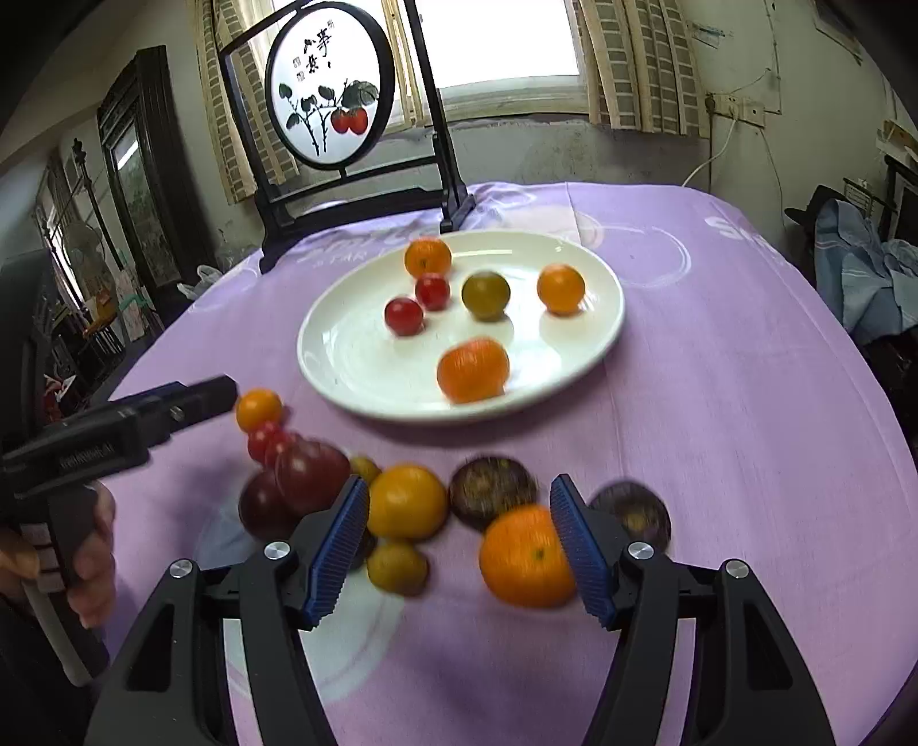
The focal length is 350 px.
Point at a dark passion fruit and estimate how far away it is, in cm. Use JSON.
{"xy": [493, 490], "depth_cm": 15.7}
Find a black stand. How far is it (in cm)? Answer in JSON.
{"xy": [327, 102], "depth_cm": 36.2}
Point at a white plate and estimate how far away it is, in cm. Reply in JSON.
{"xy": [356, 356], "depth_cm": 27.2}
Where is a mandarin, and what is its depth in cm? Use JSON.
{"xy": [526, 555], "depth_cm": 12.1}
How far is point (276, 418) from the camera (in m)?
0.232
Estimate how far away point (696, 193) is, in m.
0.420
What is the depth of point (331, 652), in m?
0.126
